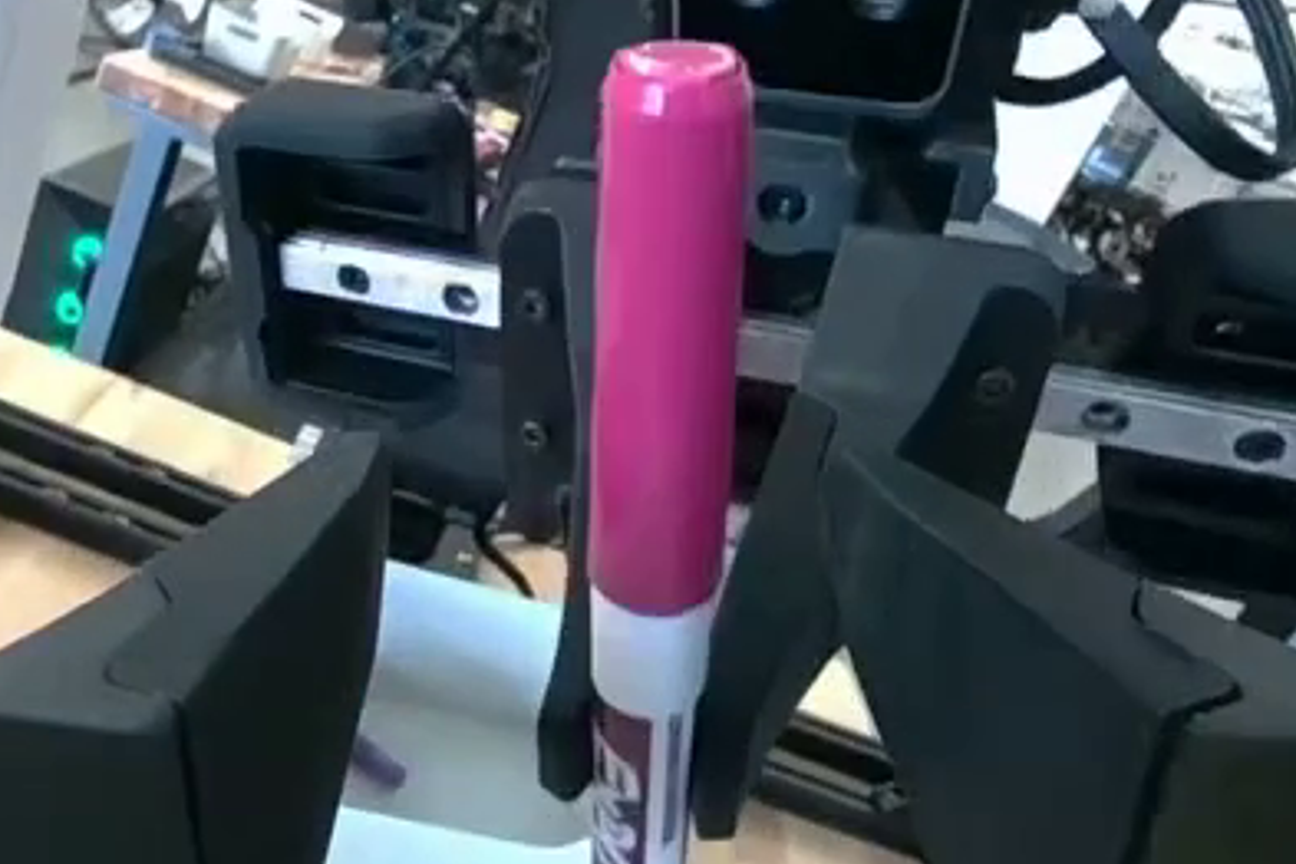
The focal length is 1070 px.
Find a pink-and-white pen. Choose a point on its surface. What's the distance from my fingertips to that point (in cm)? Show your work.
Where the fingertips would meet: at (631, 497), depth ≈ 11.0 cm
Pink-and-white pen: at (674, 136), depth ≈ 7.8 cm
Ahead = object depth - fingertip depth = 7.8 - 11.0 = -3.2 cm
Right of the fingertips ≈ 0.0 cm
Down from the fingertips ≈ -3.2 cm
Distance = √(ahead² + right² + down²) = √((-3.2)² + 0.0² + (-3.2)²) = 4.5 cm
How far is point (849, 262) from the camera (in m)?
0.144
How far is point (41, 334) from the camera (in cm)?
178.3
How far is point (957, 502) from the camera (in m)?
0.090
